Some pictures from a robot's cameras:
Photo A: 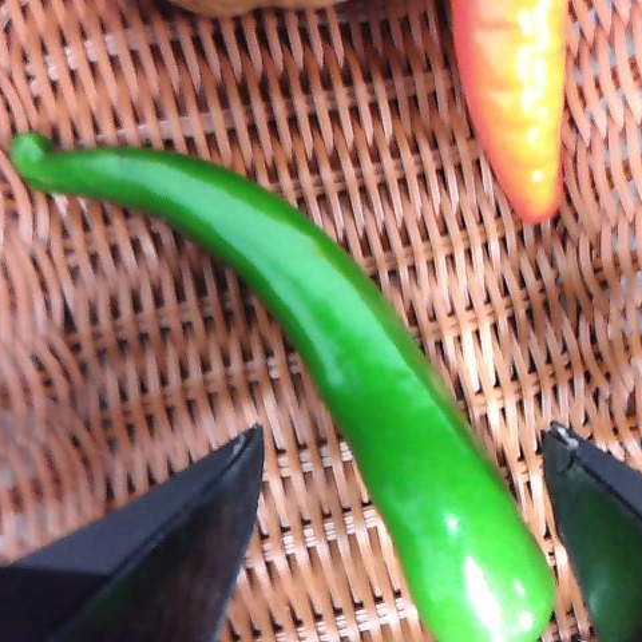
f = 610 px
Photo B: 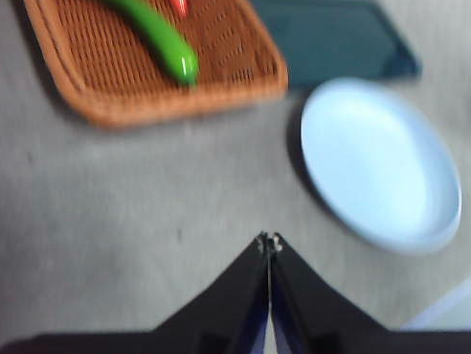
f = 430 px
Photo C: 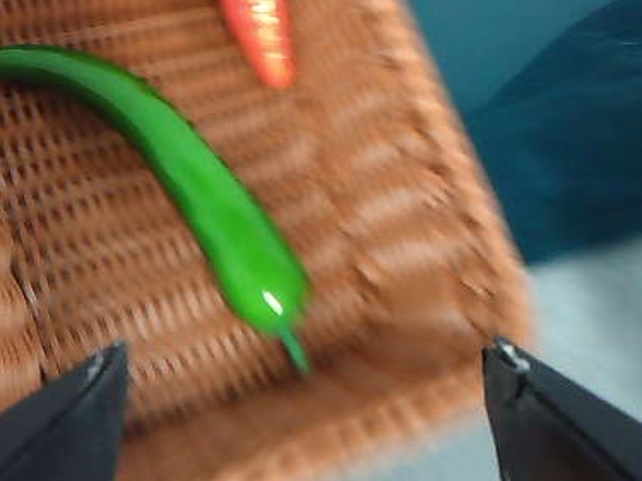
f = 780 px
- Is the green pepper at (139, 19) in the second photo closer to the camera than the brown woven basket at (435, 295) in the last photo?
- No.
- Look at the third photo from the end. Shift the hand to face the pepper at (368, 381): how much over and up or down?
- Left 0.3 inches, then up 0.6 inches.
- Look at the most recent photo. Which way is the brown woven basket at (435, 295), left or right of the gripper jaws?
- Right.
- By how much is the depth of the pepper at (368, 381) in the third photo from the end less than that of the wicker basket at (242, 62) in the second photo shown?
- 11.1 inches.
